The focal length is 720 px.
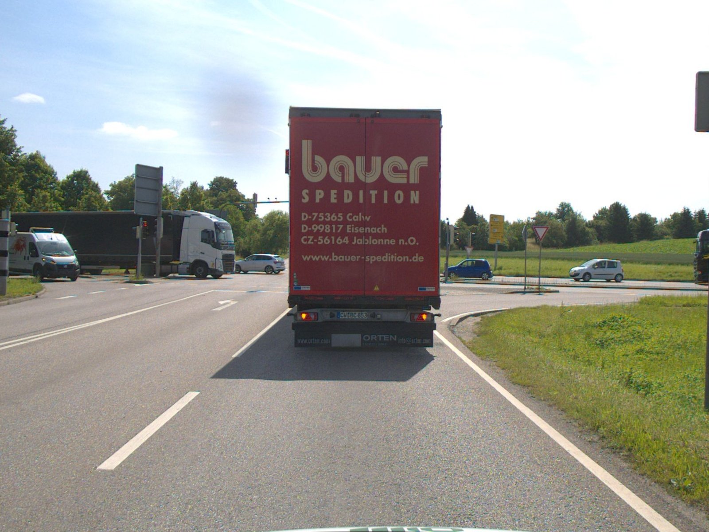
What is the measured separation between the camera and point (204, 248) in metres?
44.1

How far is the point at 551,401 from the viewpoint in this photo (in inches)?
312

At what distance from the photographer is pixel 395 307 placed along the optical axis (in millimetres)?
13235

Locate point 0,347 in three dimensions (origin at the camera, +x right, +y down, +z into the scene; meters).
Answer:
(-5.94, 1.30, 12.13)

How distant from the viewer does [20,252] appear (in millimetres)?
38554

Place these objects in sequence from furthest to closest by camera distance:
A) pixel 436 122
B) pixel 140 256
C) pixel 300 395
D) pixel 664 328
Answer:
1. pixel 140 256
2. pixel 664 328
3. pixel 436 122
4. pixel 300 395

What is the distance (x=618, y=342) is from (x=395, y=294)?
6356 mm

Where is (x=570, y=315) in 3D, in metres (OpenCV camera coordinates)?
(6.28, 1.37, 20.66)

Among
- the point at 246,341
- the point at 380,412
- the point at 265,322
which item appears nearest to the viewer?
the point at 380,412

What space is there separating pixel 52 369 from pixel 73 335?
4260 millimetres

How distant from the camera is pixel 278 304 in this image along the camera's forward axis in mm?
23519

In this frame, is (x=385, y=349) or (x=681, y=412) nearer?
(x=681, y=412)

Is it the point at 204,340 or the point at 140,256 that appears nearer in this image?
the point at 204,340

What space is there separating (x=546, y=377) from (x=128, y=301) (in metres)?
17.9

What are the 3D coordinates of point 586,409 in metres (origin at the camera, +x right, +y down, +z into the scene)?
(2.39, 1.41, 7.32)

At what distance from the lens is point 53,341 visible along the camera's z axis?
42.5ft

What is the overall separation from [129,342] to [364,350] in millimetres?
4307

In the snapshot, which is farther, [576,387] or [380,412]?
[576,387]

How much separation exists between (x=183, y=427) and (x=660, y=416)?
4.65 metres

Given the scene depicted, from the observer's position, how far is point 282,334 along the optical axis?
14.7 metres

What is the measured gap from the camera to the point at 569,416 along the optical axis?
23.7 ft

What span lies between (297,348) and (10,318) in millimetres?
8833

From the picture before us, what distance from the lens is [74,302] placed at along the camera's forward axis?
23406mm
